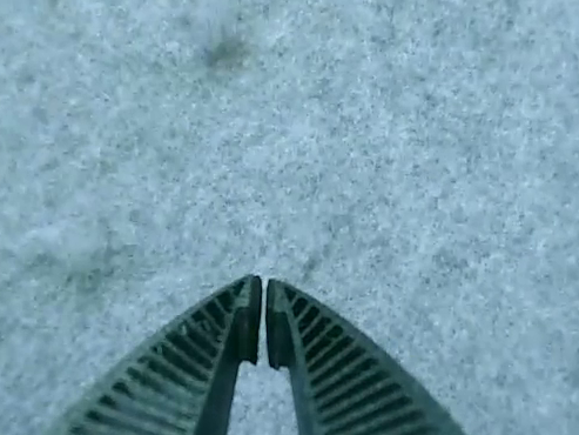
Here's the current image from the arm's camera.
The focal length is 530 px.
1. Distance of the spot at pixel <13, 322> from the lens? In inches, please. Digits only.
6.0
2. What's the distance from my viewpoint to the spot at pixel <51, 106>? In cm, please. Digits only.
17.3
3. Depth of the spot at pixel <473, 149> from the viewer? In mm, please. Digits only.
174
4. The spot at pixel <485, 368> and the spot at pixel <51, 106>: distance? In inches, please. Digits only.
6.2
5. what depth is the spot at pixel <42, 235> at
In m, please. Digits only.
0.160
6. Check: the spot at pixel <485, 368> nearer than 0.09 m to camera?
no
